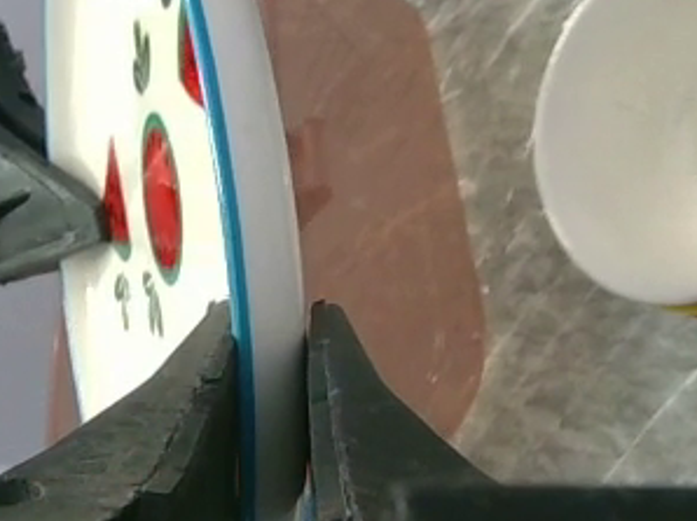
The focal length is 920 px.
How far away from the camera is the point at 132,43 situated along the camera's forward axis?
0.24 m

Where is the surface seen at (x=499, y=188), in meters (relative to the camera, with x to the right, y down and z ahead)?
(0.089, -0.044, 0.548)

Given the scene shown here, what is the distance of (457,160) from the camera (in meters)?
0.59

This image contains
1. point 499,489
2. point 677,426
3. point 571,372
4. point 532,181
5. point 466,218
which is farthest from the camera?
point 466,218

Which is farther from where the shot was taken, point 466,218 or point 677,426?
point 466,218

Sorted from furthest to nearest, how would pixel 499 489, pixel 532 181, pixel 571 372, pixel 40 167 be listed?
pixel 532 181
pixel 571 372
pixel 40 167
pixel 499 489

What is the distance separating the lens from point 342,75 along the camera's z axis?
0.54 meters

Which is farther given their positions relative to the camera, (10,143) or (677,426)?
(677,426)

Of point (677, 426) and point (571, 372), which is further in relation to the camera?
point (571, 372)

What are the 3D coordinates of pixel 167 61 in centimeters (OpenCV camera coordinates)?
(-4.3, -4.7, 21.5)

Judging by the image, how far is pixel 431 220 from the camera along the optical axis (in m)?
0.60

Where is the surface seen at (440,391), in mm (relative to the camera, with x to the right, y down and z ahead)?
(53, 75, 544)

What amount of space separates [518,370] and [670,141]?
186mm

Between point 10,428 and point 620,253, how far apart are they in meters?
0.83

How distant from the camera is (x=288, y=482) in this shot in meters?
0.12

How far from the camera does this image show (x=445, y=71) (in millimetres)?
630

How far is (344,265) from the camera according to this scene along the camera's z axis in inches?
22.49

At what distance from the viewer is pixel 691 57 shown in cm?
32.8

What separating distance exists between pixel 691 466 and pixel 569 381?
0.267 feet

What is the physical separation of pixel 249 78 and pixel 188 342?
0.119ft

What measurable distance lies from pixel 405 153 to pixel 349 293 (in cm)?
9.9

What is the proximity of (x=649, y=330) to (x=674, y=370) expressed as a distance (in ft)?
0.08

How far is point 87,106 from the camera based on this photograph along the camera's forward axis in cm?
28.3
